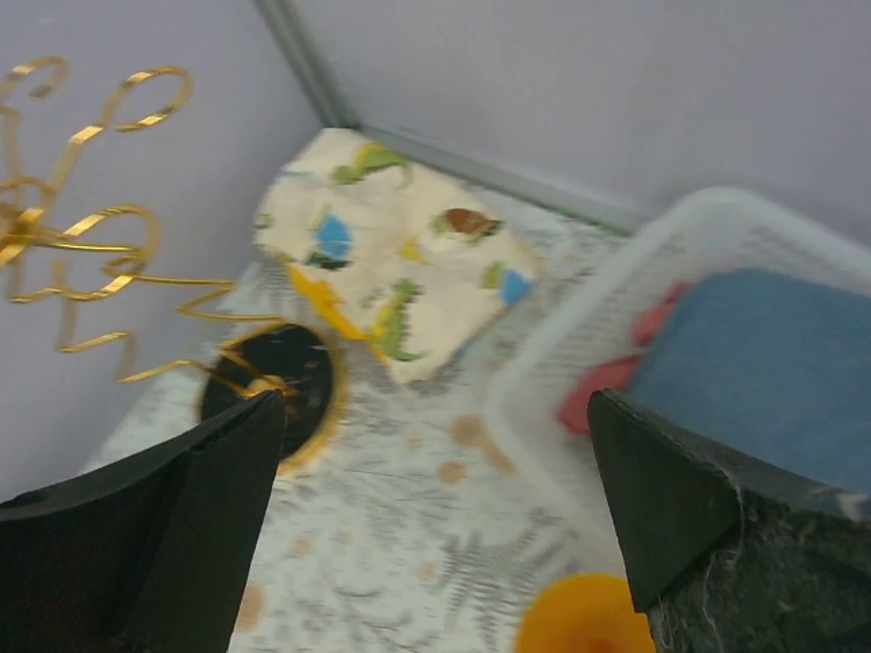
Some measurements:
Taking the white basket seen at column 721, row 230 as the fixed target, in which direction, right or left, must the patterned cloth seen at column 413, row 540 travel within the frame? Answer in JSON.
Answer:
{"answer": "right"}
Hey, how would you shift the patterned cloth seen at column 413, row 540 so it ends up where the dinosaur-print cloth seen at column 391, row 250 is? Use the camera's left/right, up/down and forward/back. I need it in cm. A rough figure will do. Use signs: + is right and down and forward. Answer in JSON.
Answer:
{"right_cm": -3, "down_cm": -25, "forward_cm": 9}
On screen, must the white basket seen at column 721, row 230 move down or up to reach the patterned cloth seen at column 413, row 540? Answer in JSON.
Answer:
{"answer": "down"}
